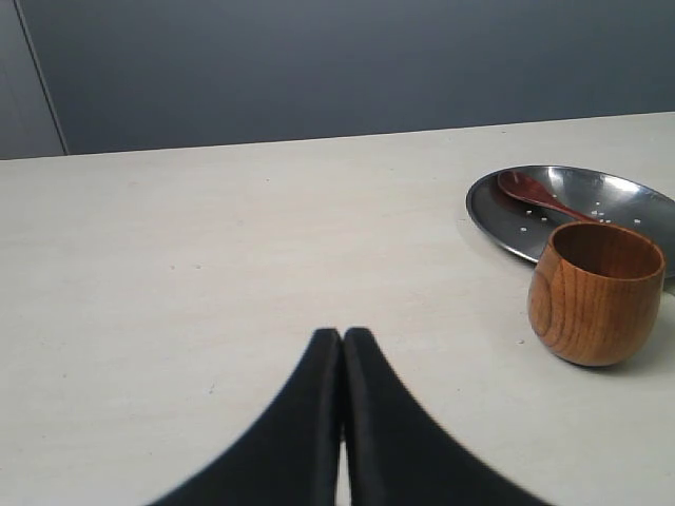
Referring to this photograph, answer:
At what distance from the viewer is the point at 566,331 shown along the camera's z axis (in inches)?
12.93

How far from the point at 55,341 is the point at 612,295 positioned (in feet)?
1.22

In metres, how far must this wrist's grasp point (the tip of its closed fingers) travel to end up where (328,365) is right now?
0.02

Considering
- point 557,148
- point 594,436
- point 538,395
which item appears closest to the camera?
point 594,436

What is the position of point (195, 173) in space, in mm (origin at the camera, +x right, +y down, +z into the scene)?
(-164, -66, 609)

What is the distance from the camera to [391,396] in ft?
0.28

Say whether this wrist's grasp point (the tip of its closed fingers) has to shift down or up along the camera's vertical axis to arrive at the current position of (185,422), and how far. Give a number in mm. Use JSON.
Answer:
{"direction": "down", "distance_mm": 85}

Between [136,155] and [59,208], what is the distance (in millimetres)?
135

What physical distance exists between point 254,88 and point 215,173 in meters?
0.33

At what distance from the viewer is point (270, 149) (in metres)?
0.67

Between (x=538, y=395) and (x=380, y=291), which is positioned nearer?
(x=538, y=395)

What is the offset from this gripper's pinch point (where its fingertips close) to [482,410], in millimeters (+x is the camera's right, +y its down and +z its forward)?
(88, 79, 202)

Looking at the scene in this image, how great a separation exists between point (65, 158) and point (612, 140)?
2.262 feet

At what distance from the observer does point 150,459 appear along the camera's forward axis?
0.975ft

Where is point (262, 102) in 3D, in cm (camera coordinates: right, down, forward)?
(-12.8, -22.0, 89.9)

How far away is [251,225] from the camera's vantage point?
1.670 ft

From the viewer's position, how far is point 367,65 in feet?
2.93

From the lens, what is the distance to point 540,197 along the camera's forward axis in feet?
1.72

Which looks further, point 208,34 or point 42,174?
point 208,34

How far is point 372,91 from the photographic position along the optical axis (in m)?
0.92

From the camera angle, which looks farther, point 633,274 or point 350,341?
point 633,274

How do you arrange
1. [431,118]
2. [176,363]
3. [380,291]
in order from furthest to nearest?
1. [431,118]
2. [380,291]
3. [176,363]

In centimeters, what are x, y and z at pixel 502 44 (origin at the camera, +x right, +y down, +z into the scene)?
(28.8, -32.1, 90.6)

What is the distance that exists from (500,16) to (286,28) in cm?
36.0

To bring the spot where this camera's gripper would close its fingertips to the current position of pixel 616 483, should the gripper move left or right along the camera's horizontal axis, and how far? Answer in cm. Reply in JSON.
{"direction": "right", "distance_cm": 14.9}

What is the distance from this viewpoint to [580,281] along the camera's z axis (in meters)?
0.31

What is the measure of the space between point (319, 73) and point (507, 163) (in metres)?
0.40
